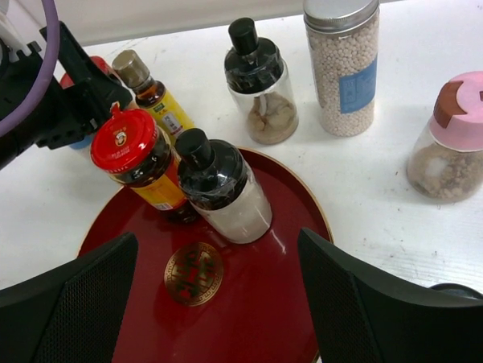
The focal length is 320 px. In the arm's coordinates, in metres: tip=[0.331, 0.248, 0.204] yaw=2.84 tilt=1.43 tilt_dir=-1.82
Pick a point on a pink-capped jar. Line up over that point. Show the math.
Pink-capped jar: pixel (444, 169)
Going straight down, the gripper lands at: (291, 310)
Gap right in the image ≈ 0.147 m
Gap up in the image ≈ 0.091 m
Image right, in the arm's axes = (cos(yaw), sin(yaw)) = (cos(2.84), sin(2.84)) = (-0.955, 0.297)
Image up, in the arm's axes = (-sin(yaw), cos(yaw)) = (-0.297, -0.955)
Move = gap right * image right + gap up * image up = 0.147 * (-0.955, 0.297) + 0.091 * (-0.297, -0.955) = (-0.167, -0.043) m
Goal = tip + move = (0.331, 0.248) + (-0.167, -0.043) = (0.164, 0.205) m
Length of the move = sqrt((-0.167)^2 + (-0.043)^2) = 0.172 m
Lined up before the move (within 0.02 m)? 0.172 >= 0.02, so no
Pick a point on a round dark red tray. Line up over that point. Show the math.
Round dark red tray: pixel (231, 325)
Going straight down, the gripper lands at: (291, 310)
Gap right in the image ≈ -0.060 m
Gap up in the image ≈ -0.009 m
Image right, in the arm's axes = (cos(yaw), sin(yaw)) = (cos(2.84), sin(2.84)) = (-0.955, 0.297)
Image up, in the arm's axes = (-sin(yaw), cos(yaw)) = (-0.297, -0.955)
Move = gap right * image right + gap up * image up = -0.060 * (-0.955, 0.297) + (-0.009) * (-0.297, -0.955) = (0.060, -0.009) m
Goal = tip + move = (0.331, 0.248) + (0.060, -0.009) = (0.391, 0.239) m
Length of the move = sqrt(0.060^2 + (-0.009)^2) = 0.061 m
Lined up before the move (within 0.02 m)? 0.061 >= 0.02, so no
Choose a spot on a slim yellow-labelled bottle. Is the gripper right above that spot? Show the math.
Slim yellow-labelled bottle: pixel (153, 98)
Going straight down, the gripper lands at: (291, 310)
Gap right in the image ≈ -0.104 m
Gap up in the image ≈ 0.206 m
Image right, in the arm's axes = (cos(yaw), sin(yaw)) = (cos(2.84), sin(2.84)) = (-0.955, 0.297)
Image up, in the arm's axes = (-sin(yaw), cos(yaw)) = (-0.297, -0.955)
Move = gap right * image right + gap up * image up = -0.104 * (-0.955, 0.297) + 0.206 * (-0.297, -0.955) = (0.038, -0.228) m
Goal = tip + move = (0.331, 0.248) + (0.038, -0.228) = (0.369, 0.020) m
Length of the move = sqrt(0.038^2 + (-0.228)^2) = 0.231 m
Lined up (within 0.02 m)? 0.231 >= 0.02, so no
